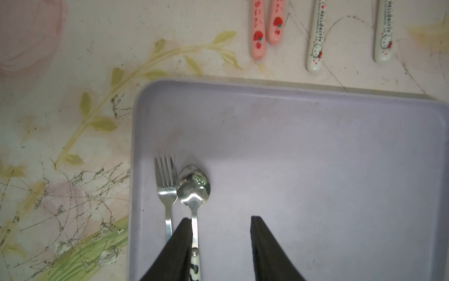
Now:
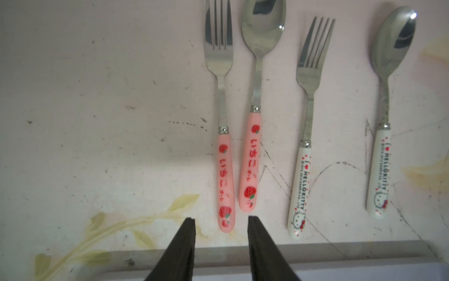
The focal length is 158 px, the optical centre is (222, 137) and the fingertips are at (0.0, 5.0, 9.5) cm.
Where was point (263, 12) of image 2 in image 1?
out of view
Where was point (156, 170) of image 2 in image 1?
[205, 8]
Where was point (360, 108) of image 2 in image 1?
out of view
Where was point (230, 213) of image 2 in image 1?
[262, 38]
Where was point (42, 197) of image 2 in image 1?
[121, 23]
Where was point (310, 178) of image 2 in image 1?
[326, 27]
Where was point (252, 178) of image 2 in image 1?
[279, 10]
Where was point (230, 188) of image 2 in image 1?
[262, 16]
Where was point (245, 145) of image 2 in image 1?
out of view
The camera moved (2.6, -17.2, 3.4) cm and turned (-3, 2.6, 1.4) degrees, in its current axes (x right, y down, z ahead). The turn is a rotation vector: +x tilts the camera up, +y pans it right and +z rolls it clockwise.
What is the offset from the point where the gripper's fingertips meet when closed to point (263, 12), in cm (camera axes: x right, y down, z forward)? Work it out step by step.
Match in image 1: out of view, so can't triangulate
Depth by eye ≈ 12.7 cm
Right of the camera ≈ 3.4 cm
Down from the camera ≈ -9.4 cm
Offset = (right, down, depth) - fingertips = (3.4, -9.4, 12.7) - (0.0, 5.0, 9.5) = (3.4, -14.4, 3.2) cm
Between the fingers? no
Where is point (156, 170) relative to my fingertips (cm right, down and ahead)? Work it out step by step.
Match in image 1: (205, 8)
Lens distortion: small, but non-square pixels can throw off triangulation
Depth by eye ≈ 13.7 cm
Right of the camera ≈ -5.7 cm
Down from the camera ≈ 2.7 cm
Offset = (right, down, depth) - fingertips = (-5.7, 2.7, 13.7) - (0.0, 5.0, 9.5) = (-5.7, -2.3, 4.2) cm
Between the fingers? no
